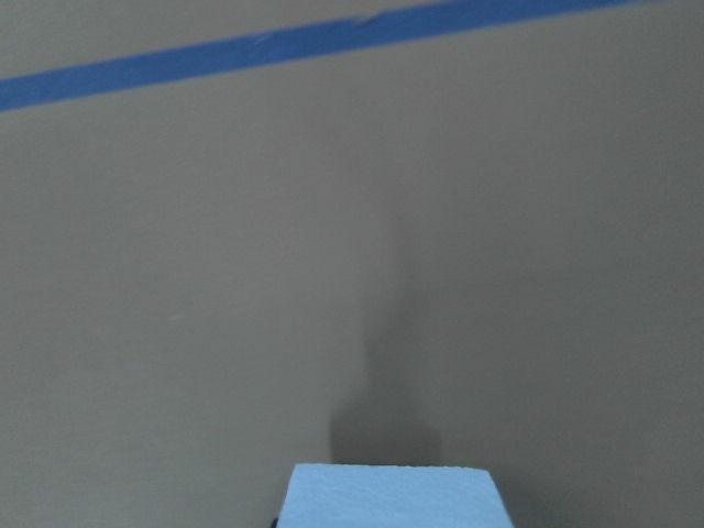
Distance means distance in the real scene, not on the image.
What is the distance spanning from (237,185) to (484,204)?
0.082m

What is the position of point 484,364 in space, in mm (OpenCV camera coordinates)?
(44, 33, 170)

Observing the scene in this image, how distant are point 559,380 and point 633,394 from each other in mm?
25

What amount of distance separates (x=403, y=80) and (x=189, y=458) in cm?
14.7

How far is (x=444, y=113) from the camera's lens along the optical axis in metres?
0.165

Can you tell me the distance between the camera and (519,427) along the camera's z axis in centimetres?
17.0

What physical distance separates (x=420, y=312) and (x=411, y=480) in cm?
5.4

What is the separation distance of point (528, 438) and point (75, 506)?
0.525ft

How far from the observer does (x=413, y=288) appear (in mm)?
170

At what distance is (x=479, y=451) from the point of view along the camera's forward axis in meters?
0.171

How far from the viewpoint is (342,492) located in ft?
0.432

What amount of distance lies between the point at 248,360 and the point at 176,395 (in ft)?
0.091

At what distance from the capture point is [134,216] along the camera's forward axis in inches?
6.74

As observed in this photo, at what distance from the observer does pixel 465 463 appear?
172 millimetres

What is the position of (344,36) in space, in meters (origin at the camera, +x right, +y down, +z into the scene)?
(-0.002, -0.073, 0.163)

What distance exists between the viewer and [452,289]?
0.556ft

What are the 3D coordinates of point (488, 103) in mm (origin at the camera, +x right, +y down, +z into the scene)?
(44, -52, 164)

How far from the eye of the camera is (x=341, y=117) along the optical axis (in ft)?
0.544
